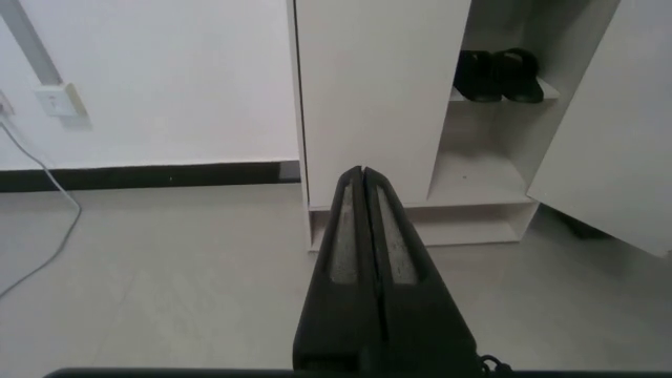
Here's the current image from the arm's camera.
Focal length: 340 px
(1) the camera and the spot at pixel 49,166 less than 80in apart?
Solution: yes
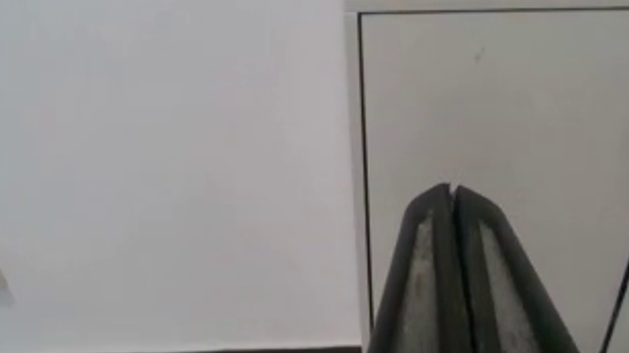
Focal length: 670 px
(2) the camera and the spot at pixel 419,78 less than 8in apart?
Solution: no
